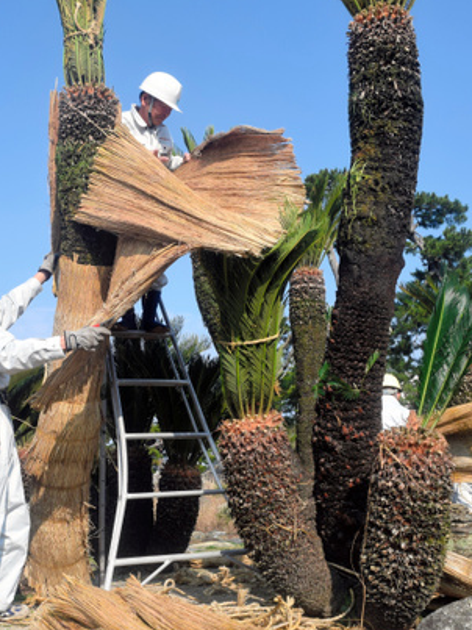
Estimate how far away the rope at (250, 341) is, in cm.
468.4
